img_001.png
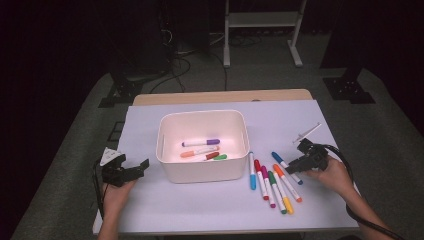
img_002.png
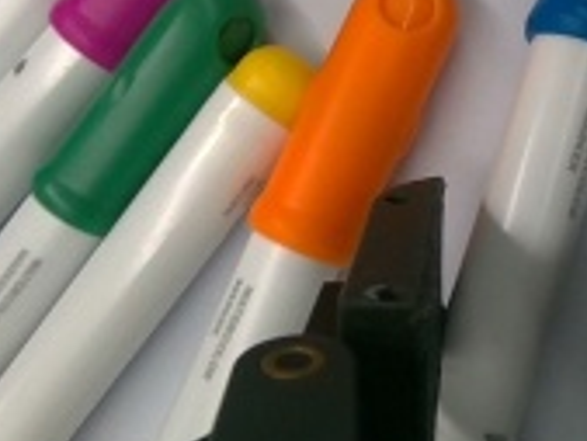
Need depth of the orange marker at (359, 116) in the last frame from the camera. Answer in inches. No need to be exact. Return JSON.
{"answer_in": 4}
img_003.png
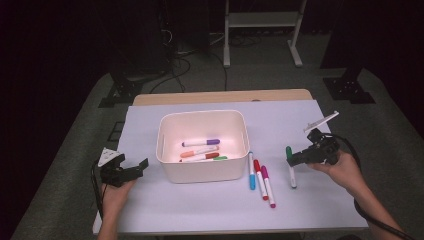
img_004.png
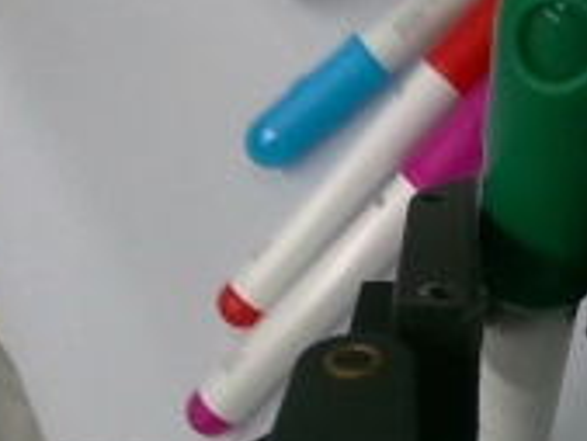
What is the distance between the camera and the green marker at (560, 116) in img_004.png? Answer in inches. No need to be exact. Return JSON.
{"answer_in": 3}
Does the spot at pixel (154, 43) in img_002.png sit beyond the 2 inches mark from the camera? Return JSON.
{"answer": true}
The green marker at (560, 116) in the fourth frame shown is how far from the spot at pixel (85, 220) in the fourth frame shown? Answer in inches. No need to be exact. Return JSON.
{"answer_in": 9}
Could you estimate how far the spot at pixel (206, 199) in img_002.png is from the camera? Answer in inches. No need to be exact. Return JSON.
{"answer_in": 5}
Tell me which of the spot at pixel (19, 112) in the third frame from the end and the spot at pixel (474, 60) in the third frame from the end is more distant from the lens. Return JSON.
{"answer": "spot at pixel (19, 112) in the third frame from the end"}
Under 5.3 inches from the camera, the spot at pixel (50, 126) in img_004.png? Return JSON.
{"answer": false}
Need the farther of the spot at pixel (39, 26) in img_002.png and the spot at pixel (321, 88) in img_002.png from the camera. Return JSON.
{"answer": "spot at pixel (39, 26) in img_002.png"}
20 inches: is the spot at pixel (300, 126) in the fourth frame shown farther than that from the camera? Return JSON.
{"answer": false}
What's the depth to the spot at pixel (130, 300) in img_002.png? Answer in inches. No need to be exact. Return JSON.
{"answer_in": 5}
